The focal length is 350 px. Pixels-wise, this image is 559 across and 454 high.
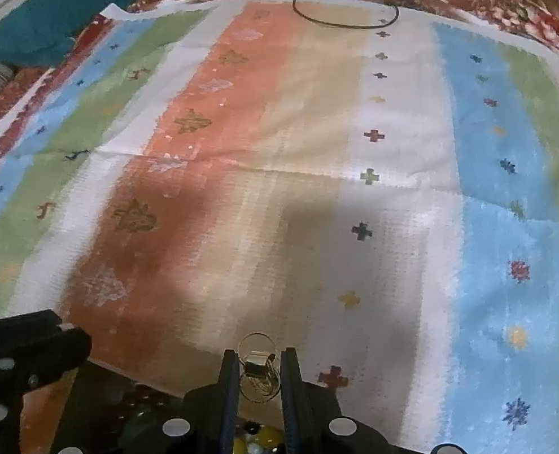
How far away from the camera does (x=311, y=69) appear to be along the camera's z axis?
395 mm

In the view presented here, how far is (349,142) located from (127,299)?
24.0 cm

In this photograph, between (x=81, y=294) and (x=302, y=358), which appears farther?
(x=81, y=294)

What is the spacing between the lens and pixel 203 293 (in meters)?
0.250

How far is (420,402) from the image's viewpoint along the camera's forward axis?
0.624 ft

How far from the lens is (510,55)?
423 millimetres

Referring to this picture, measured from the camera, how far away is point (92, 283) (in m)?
0.256

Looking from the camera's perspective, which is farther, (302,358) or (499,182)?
(499,182)

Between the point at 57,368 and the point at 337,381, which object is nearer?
the point at 57,368

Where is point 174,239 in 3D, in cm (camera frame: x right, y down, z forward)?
(-8.6, 0.9, 27.7)

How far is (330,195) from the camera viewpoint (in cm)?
28.9

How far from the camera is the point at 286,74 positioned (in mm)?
393

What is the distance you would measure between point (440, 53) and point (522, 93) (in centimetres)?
12.7

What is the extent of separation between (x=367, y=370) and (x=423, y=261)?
0.093 m

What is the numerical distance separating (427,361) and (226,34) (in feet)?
1.640

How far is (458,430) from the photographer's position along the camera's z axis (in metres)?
0.175

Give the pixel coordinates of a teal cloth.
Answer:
[86, 0]

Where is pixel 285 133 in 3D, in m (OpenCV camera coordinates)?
(0.007, -0.093, 0.337)

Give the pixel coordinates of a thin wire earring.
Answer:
(258,370)
